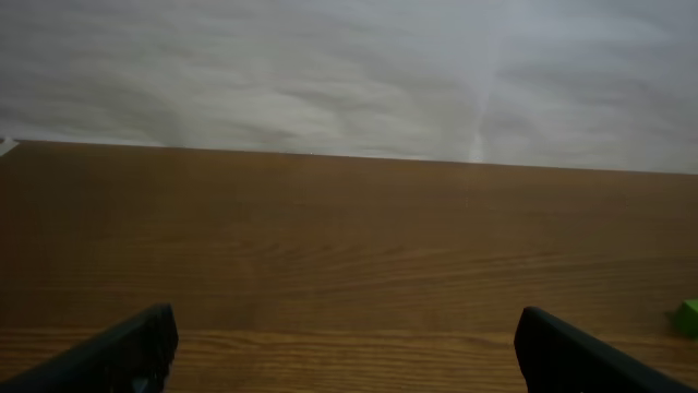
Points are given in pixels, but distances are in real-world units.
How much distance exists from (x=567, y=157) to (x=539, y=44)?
0.227 metres

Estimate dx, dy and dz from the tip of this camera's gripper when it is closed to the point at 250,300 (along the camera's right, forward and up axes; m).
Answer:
(-0.087, 0.240, -0.063)

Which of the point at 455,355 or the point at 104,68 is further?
the point at 104,68

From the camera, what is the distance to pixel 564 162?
0.670 meters

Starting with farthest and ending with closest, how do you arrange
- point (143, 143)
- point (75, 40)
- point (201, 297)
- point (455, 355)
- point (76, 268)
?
point (143, 143), point (75, 40), point (76, 268), point (201, 297), point (455, 355)

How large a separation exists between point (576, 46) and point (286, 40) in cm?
46.7

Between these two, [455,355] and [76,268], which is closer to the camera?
[455,355]

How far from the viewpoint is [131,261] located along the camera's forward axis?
37.2 centimetres

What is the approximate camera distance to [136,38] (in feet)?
1.785

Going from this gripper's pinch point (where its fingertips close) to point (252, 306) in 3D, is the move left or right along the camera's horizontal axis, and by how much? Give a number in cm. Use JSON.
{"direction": "left", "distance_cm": 8.3}

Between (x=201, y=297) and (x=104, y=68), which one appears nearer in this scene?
(x=201, y=297)

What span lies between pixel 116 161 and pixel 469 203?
56.7 cm

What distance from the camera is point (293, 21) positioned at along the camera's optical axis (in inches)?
21.27

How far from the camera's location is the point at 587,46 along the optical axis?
567 mm

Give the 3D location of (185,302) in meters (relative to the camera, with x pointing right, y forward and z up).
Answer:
(-0.145, 0.329, -0.099)

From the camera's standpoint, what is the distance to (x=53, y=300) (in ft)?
1.055

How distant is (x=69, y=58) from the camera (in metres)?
0.555

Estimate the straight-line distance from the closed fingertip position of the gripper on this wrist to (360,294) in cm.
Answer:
26.4

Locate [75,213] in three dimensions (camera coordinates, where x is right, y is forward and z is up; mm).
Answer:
(-334, 442, -20)

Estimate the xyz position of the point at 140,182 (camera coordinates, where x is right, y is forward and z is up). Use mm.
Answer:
(-296, 519, 21)

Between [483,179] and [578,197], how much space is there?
0.149m

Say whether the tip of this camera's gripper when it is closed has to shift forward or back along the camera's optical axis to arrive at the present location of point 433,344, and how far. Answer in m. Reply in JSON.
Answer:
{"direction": "forward", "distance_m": 0.208}

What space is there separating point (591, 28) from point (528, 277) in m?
0.436

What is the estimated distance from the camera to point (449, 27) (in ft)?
1.807

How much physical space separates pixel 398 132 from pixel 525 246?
29.2 cm

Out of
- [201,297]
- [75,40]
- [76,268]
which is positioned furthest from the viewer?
[75,40]

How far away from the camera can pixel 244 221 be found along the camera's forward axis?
451 millimetres
